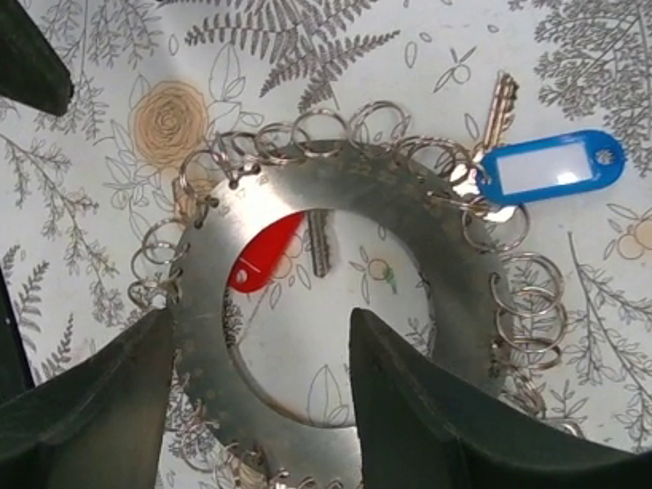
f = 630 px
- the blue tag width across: 2.1 cm
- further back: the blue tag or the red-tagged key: The red-tagged key
